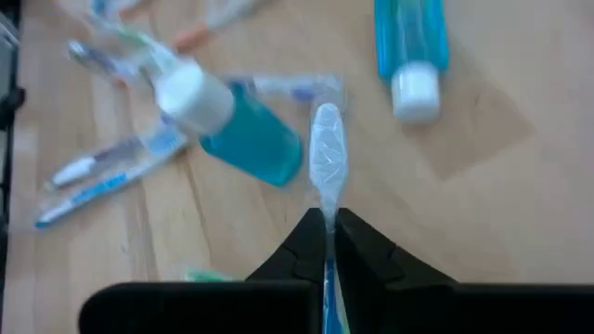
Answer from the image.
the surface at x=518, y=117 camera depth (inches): 5.6
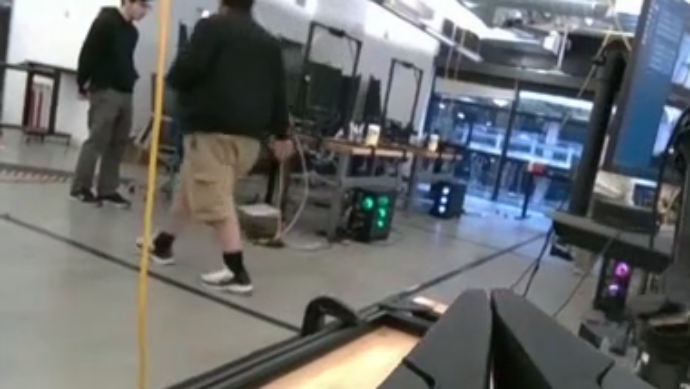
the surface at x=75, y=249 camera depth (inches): 143.7
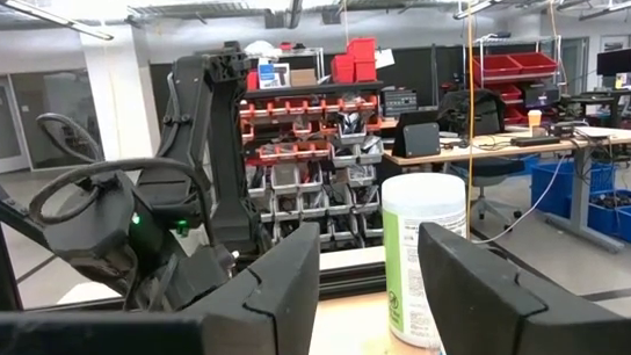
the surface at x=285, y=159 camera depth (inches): 86.8
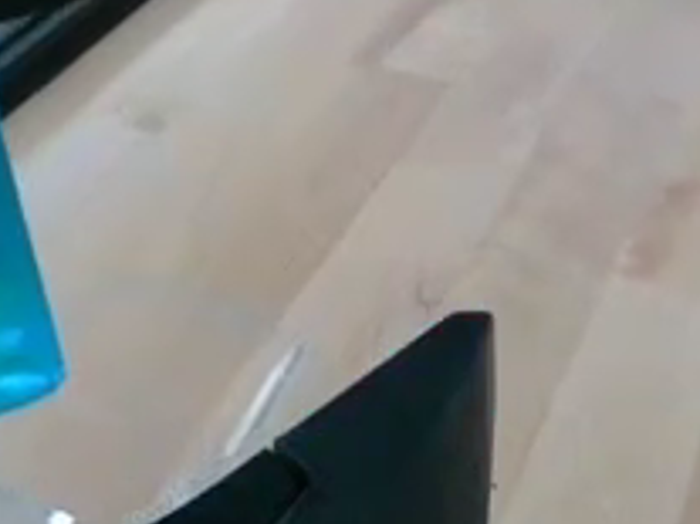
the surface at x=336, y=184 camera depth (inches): 15.9
